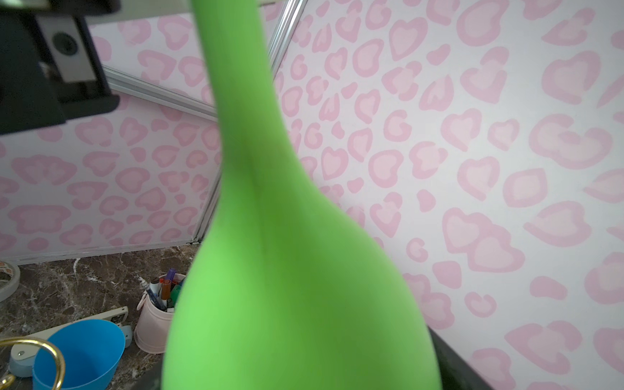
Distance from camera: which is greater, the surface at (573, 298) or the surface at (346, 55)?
the surface at (346, 55)
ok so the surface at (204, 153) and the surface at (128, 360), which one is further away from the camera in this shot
the surface at (204, 153)
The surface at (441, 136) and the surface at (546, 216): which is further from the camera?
the surface at (441, 136)
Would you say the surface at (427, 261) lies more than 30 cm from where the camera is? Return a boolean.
true
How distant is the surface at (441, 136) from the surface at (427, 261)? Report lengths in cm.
20.8 cm
